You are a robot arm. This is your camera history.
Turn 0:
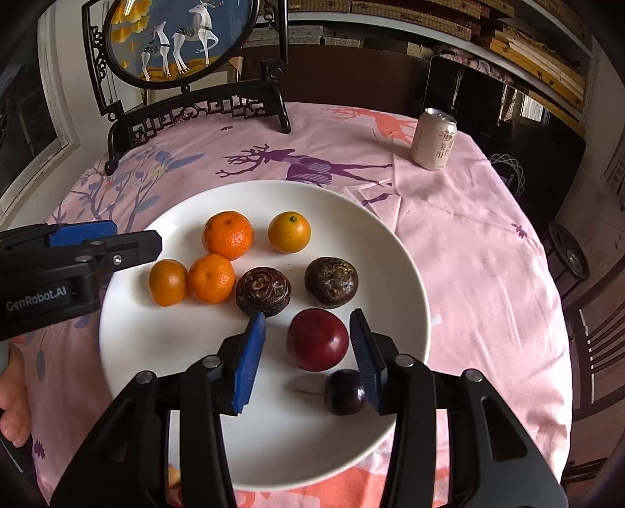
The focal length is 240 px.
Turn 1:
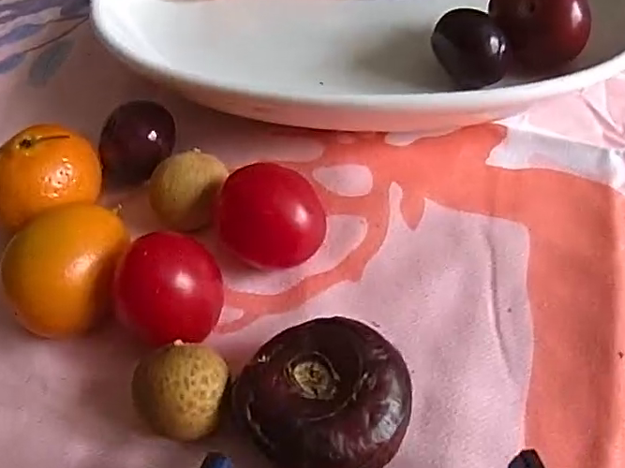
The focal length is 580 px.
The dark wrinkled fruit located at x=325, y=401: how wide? ~38 mm
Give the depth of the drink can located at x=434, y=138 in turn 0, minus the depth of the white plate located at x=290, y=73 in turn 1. 80 mm
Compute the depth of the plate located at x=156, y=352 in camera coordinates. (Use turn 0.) ~150 mm
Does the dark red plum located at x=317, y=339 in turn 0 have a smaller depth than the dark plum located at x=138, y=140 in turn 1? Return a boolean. true
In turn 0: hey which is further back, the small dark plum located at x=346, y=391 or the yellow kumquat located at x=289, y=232 the yellow kumquat
